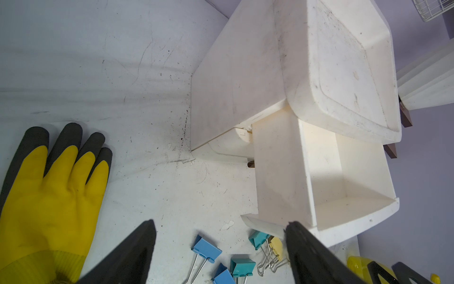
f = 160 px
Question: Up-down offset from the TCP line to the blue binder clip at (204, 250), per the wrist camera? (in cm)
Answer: Down 20.6 centimeters.

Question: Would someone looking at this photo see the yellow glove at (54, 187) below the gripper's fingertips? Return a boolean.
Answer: False.

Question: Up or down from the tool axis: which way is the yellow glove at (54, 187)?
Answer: Down.

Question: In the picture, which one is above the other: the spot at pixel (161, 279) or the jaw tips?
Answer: The jaw tips.

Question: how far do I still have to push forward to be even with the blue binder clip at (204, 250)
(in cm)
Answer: 10.9 centimeters.

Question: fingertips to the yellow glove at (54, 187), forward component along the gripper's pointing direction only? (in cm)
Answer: 8.7 centimeters.

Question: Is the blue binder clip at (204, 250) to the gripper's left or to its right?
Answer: Left.

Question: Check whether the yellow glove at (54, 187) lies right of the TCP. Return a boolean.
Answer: False

